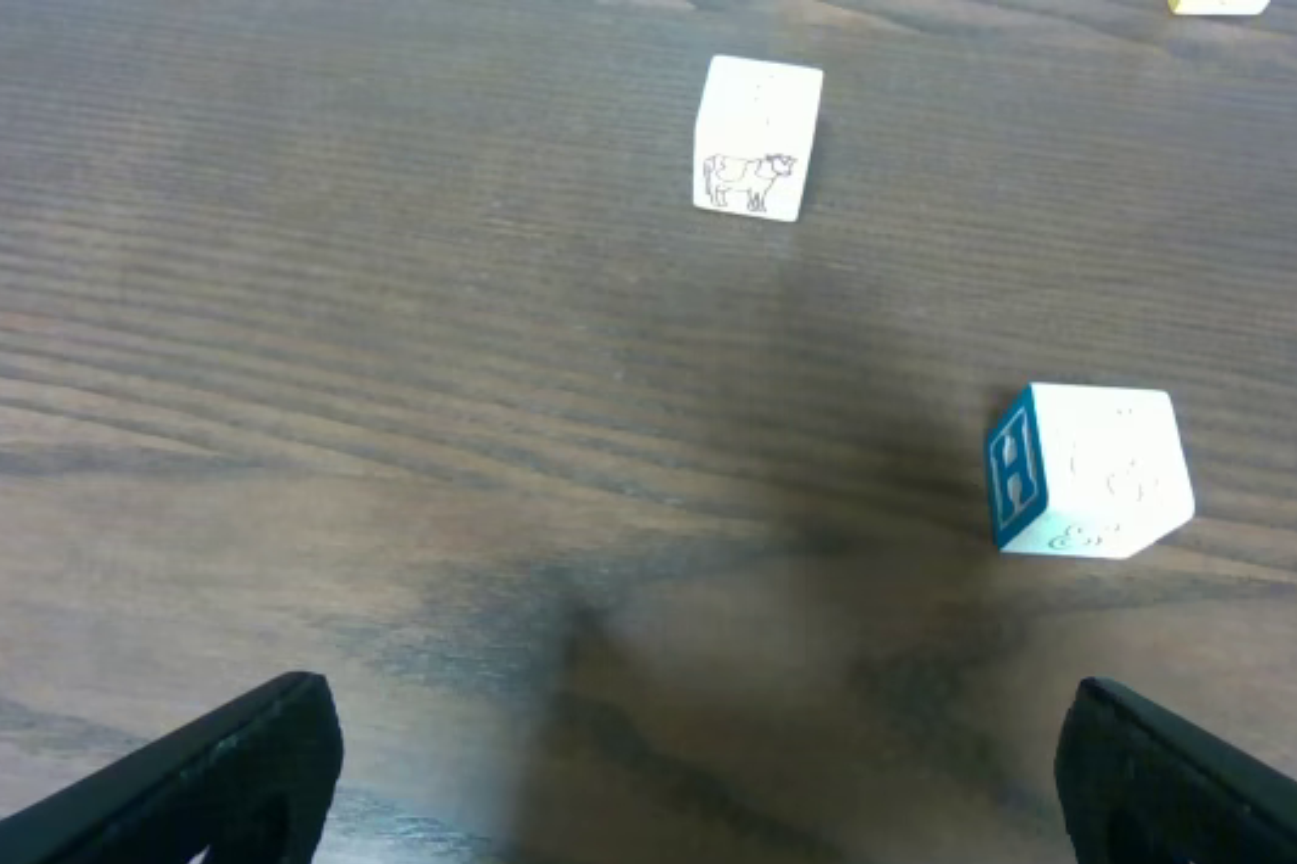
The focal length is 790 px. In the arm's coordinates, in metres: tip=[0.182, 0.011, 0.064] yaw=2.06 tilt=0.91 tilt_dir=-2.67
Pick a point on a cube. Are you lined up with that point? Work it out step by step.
Cube: at (1084, 449)
Spot straight below the gripper: (676, 766)
Gap right in the image: about 0.084 m
Gap up in the image: about 0.060 m
Image right, in the arm's axes = (cos(yaw), sin(yaw)) = (cos(2.06), sin(2.06)) = (-0.470, 0.883)
Image up, in the arm's axes = (-sin(yaw), cos(yaw)) = (-0.883, -0.470)
Move = gap right * image right + gap up * image up = 0.084 * (-0.470, 0.883) + 0.060 * (-0.883, -0.470) = (-0.092, 0.046) m
New position = tip + move = (0.182, 0.011) + (-0.092, 0.046) = (0.090, 0.057) m
Length of the move = sqrt((-0.092)^2 + 0.046^2) = 0.103 m
Lined up (within 0.02 m)? 0.103 >= 0.02, so no
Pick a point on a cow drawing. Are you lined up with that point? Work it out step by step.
Cow drawing: at (731, 174)
Spot straight below the gripper: (676, 766)
Gap right in the image: about 0.011 m
Gap up in the image: about 0.147 m
Image right, in the arm's axes = (cos(yaw), sin(yaw)) = (cos(2.06), sin(2.06)) = (-0.470, 0.883)
Image up, in the arm's axes = (-sin(yaw), cos(yaw)) = (-0.883, -0.470)
Move = gap right * image right + gap up * image up = 0.011 * (-0.470, 0.883) + 0.147 * (-0.883, -0.470) = (-0.135, -0.059) m
New position = tip + move = (0.182, 0.011) + (-0.135, -0.059) = (0.047, -0.048) m
Length of the move = sqrt((-0.135)^2 + (-0.059)^2) = 0.147 m
Lined up (within 0.02 m)? 0.147 >= 0.02, so no
